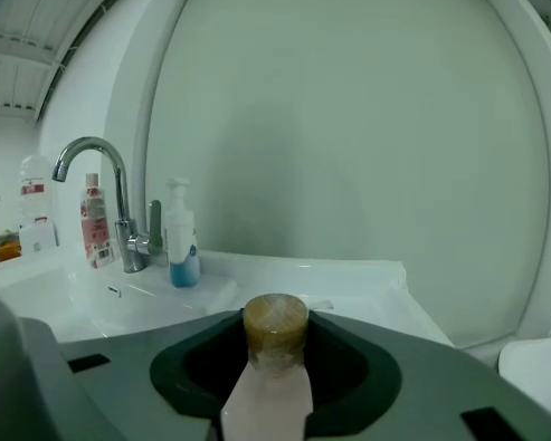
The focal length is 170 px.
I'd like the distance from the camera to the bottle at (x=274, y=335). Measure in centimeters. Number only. 7.6
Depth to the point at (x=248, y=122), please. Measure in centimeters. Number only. 41.2
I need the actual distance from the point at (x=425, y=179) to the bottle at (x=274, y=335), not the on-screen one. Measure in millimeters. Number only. 462
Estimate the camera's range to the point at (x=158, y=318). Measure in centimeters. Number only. 19.2
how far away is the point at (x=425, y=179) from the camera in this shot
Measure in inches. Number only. 12.6
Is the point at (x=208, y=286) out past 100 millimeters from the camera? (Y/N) Y
